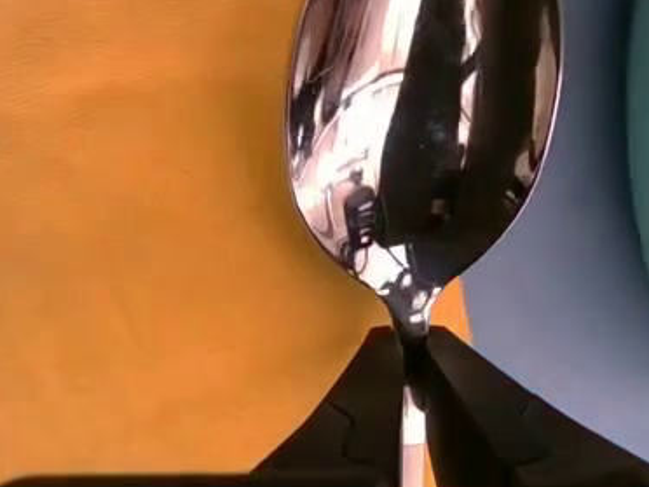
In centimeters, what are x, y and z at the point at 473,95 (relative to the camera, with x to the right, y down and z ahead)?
(2.5, -2.5, 9.2)

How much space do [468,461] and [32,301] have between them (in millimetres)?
71

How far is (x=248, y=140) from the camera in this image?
10.5 cm

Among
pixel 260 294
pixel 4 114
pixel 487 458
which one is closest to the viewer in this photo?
pixel 487 458

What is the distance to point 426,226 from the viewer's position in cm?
9.8

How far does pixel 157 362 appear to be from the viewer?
4.11 inches

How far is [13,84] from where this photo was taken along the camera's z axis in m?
0.087

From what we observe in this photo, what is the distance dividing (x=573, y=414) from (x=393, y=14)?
0.448 feet

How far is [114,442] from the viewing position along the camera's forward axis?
0.103 metres

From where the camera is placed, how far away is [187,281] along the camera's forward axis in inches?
4.12

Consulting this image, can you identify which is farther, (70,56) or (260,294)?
(260,294)

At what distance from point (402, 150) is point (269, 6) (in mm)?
36

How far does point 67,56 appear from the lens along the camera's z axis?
3.49 inches

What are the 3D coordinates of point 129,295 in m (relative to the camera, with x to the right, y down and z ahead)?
(-0.034, 0.009, 0.100)

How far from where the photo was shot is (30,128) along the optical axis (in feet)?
0.291

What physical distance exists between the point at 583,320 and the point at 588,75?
0.069 metres

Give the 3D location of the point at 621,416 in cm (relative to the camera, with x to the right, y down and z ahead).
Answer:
(9.9, 5.8, 18.2)

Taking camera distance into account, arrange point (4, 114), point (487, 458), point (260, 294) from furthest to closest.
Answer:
1. point (260, 294)
2. point (4, 114)
3. point (487, 458)

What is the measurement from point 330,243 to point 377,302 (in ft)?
0.110

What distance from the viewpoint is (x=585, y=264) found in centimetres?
15.7

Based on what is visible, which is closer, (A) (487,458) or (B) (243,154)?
(A) (487,458)

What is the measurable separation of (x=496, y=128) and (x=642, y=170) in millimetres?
68

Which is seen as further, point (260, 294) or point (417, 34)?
point (260, 294)
